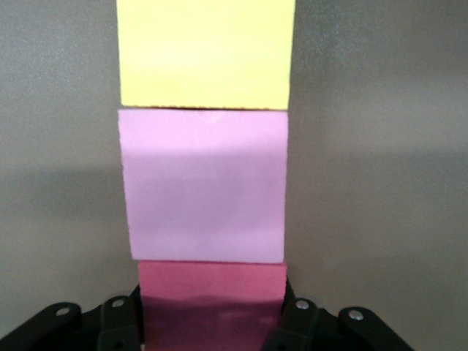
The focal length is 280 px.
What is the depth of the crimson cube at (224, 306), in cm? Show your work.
Physical span: about 5.8 cm
Edges: (144, 306), (280, 306)
Span in pixels = 280 - 144 = 136 px
Distance = focal length * physical span / span in pixels = 280 * 5.8 / 136 = 11.9 cm
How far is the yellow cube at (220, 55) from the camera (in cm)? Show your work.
Physical span: about 6.0 cm
Edges: (119, 55), (291, 55)
Span in pixels = 291 - 119 = 172 px
Distance = focal length * physical span / span in pixels = 280 * 6.0 / 172 = 9.8 cm
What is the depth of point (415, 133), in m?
0.154
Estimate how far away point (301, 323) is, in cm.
10.1
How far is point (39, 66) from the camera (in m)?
0.154
